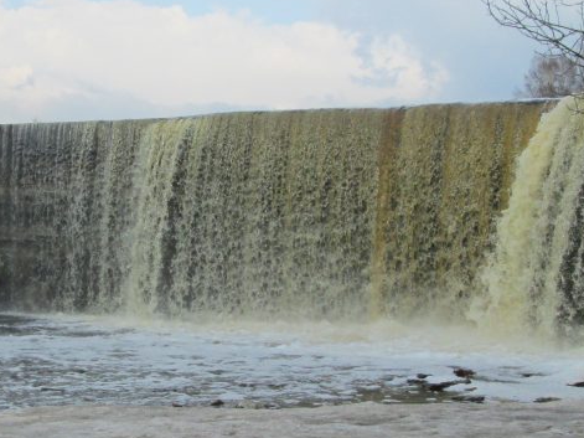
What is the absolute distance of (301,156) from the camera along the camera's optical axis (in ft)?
73.6

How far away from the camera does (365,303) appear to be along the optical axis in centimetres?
2094

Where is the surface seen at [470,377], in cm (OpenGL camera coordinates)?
(205, -184, -1271)

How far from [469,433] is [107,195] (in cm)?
1958

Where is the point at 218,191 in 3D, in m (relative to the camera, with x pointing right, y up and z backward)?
(-1.60, 0.59, -23.42)

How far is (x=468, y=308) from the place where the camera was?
19.3 metres

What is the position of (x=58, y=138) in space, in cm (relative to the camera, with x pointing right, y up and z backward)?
(-572, 198, -2606)

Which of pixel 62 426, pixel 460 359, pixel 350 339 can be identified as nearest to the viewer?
pixel 62 426

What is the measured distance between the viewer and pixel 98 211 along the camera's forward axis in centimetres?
2561

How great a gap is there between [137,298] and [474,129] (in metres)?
8.77

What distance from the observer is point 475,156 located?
65.6 feet

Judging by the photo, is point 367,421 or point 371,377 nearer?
point 367,421

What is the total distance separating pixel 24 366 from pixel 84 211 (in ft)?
39.3

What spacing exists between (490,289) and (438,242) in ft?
5.63

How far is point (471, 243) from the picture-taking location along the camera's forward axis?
19.8m

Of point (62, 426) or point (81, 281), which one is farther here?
point (81, 281)

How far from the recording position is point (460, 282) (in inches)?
776

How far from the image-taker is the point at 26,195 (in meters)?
26.5

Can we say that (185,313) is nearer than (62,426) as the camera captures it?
No

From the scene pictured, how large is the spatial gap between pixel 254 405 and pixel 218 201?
13203 millimetres

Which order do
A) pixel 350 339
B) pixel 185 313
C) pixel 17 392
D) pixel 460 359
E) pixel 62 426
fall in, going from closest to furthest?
pixel 62 426 → pixel 17 392 → pixel 460 359 → pixel 350 339 → pixel 185 313

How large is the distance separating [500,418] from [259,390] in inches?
191

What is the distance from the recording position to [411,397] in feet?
36.3
